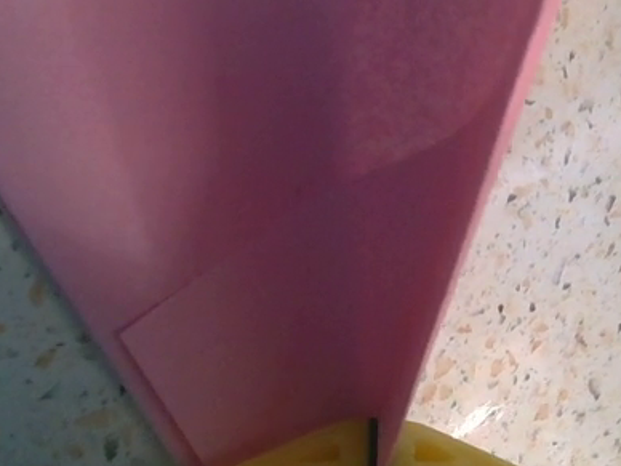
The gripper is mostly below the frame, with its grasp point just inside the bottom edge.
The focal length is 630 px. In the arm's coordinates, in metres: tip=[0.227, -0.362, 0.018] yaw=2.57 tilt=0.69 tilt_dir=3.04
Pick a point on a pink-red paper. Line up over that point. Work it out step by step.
Pink-red paper: pixel (229, 68)
Where the gripper would land: (356, 439)
Offset right in the image ≈ -0.019 m
Offset up in the image ≈ 0.056 m
Image right, in the arm's axes = (cos(yaw), sin(yaw)) = (cos(2.57), sin(2.57)) = (-0.841, 0.541)
Image up, in the arm's axes = (-sin(yaw), cos(yaw)) = (-0.541, -0.841)
Move = offset right × image right + offset up × image up = -0.019 × (-0.841, 0.541) + 0.056 × (-0.541, -0.841) = (-0.014, -0.057) m
New position = tip + move = (0.227, -0.362) + (-0.014, -0.057) = (0.213, -0.419) m
Length of the move = √((-0.014)² + (-0.057)²) = 0.059 m
Lined up before moving (within 0.02 m)? 0.059 ≥ 0.02, so no
